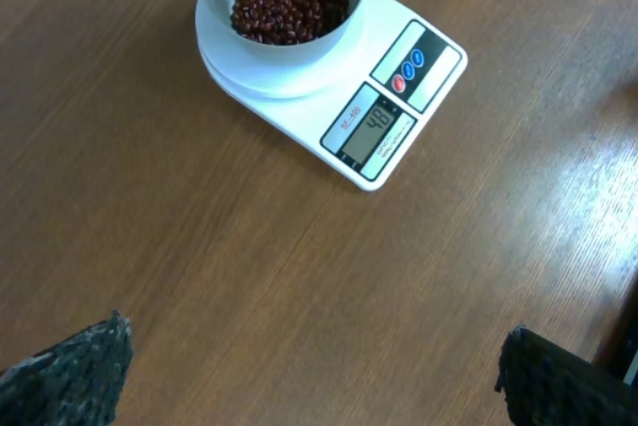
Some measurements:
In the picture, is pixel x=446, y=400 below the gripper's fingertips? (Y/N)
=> Y
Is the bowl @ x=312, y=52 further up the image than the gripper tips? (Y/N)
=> Y
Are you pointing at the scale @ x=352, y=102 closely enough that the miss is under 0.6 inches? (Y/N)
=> N
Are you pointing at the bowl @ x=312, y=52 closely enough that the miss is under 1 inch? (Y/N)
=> N
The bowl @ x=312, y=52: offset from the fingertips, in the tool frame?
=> left by 0.3 inches; up by 1.8 inches; forward by 9.2 inches
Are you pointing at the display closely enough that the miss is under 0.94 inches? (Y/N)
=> N
